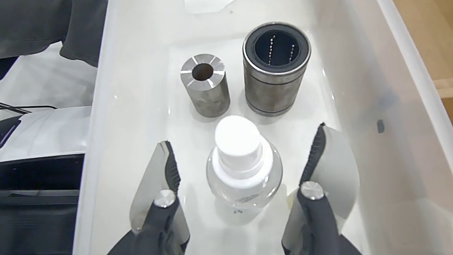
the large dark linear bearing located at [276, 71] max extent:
79 mm
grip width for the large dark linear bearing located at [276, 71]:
46 mm
